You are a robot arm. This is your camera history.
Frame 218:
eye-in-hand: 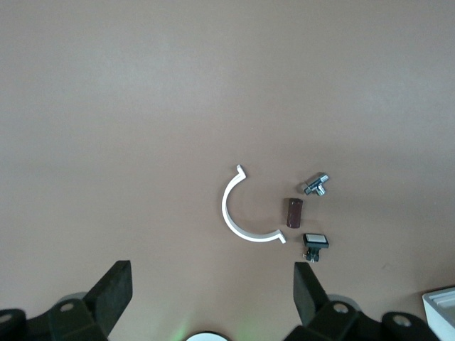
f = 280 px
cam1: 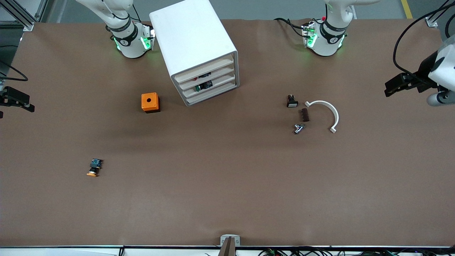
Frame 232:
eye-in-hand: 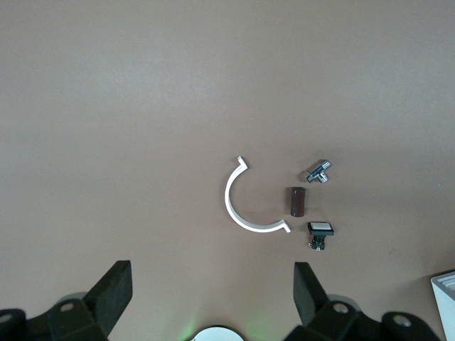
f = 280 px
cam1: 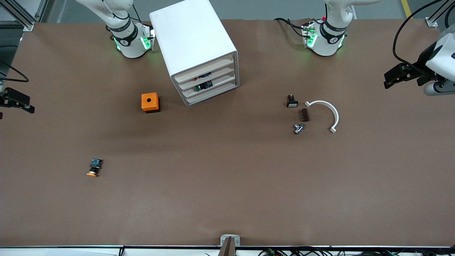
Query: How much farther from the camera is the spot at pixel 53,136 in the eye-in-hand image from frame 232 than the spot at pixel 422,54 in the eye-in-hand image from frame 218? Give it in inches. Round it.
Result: 3 inches
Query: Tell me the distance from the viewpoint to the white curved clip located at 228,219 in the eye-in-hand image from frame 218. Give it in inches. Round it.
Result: 24 inches
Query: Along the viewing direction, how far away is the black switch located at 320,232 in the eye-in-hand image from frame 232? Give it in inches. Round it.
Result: 23 inches
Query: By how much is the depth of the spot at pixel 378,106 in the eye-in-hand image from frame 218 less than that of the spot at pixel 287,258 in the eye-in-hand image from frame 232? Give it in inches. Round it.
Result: 4 inches
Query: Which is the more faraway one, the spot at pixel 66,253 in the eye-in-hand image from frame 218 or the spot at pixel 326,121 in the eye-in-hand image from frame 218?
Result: the spot at pixel 66,253 in the eye-in-hand image from frame 218
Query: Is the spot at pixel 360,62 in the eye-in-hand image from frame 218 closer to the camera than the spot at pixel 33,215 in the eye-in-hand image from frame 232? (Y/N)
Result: Y
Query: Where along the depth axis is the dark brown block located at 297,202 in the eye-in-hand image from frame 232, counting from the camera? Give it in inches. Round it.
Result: 23 inches
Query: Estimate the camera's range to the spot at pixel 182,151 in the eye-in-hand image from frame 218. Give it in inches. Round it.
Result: 24 inches
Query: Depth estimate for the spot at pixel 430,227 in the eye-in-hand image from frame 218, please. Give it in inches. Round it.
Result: 24 inches
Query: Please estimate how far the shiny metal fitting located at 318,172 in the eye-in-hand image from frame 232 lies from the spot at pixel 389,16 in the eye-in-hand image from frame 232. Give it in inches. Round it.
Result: 13 inches
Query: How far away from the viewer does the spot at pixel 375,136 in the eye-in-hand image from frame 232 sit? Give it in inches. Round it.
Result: 22 inches
